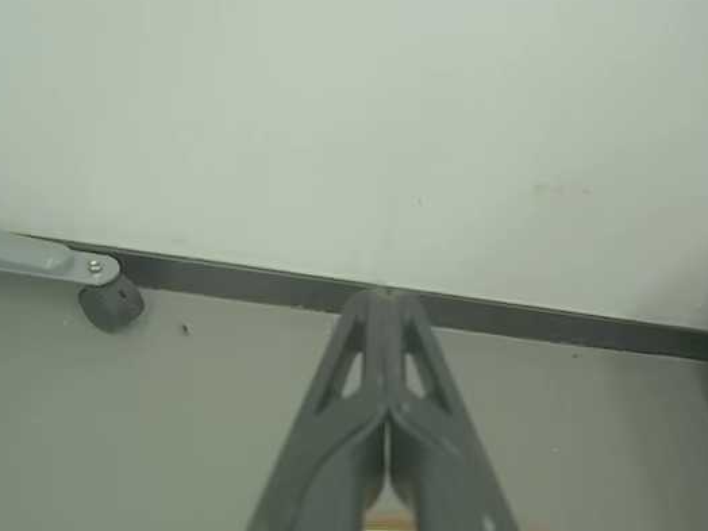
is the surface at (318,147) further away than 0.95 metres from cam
No
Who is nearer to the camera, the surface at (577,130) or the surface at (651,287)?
The surface at (577,130)
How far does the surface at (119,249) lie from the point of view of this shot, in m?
0.743 metres
